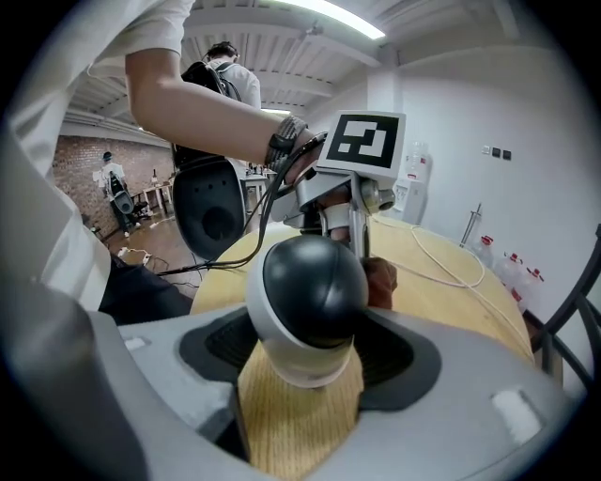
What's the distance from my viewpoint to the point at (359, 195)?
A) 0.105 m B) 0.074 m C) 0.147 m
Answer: A)
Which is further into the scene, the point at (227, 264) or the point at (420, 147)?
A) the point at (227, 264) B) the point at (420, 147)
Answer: B)
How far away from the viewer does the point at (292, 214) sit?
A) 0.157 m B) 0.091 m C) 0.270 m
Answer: A)
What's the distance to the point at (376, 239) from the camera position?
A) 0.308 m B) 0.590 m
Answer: A)
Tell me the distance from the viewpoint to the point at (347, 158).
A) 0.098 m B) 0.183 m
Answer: A)
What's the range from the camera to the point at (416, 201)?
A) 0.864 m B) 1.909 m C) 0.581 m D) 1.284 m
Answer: D)
